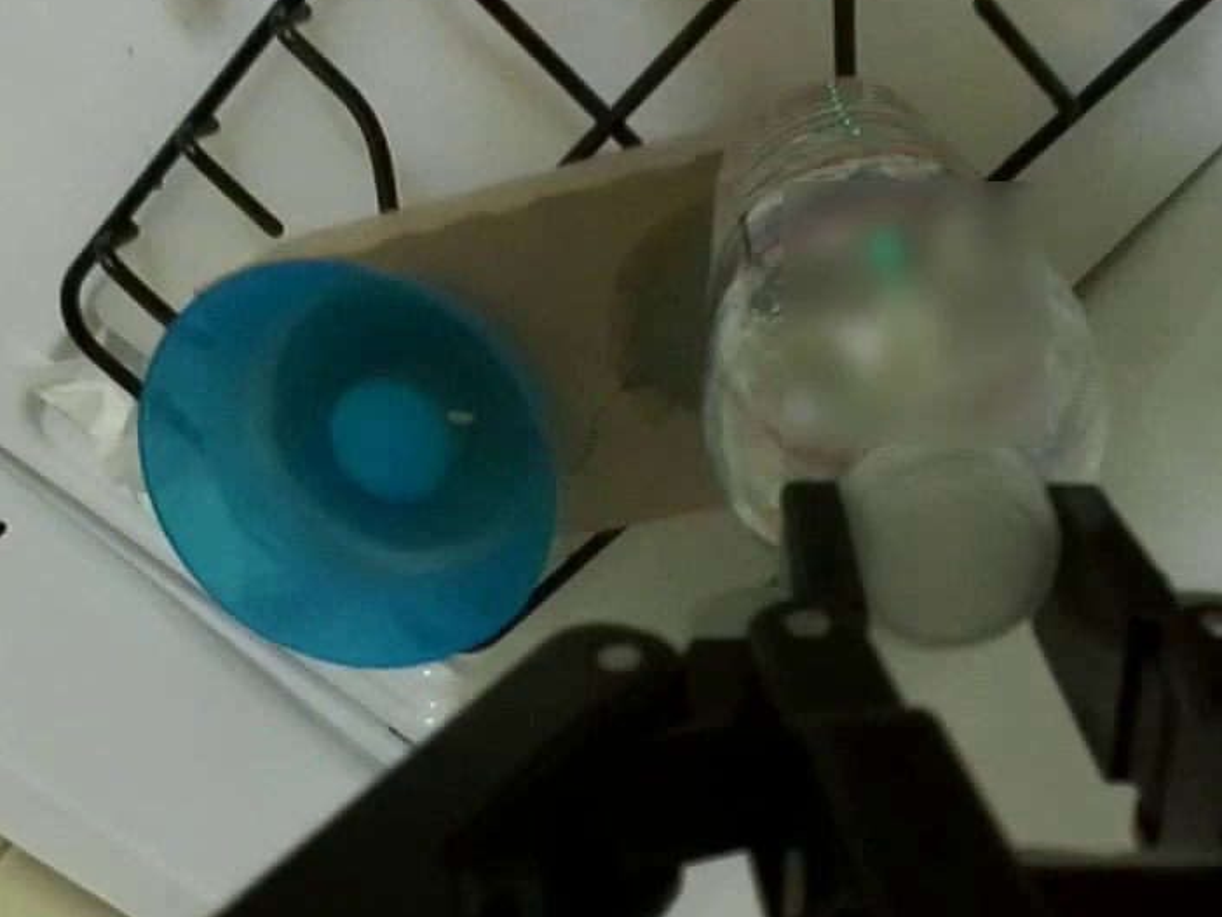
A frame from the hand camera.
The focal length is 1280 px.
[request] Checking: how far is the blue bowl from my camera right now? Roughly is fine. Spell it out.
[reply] three hundred ninety-eight millimetres
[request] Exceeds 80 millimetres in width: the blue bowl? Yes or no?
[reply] yes
